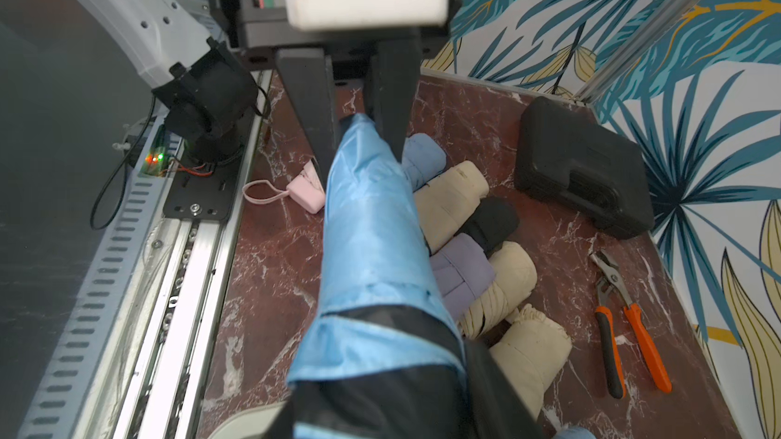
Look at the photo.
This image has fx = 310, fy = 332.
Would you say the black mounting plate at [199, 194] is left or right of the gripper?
Left for the black mounting plate at [199, 194].
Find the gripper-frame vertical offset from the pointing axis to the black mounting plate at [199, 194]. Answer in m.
Move the gripper 0.103 metres down.
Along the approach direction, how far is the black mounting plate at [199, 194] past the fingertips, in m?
About 0.278 metres along the axis.
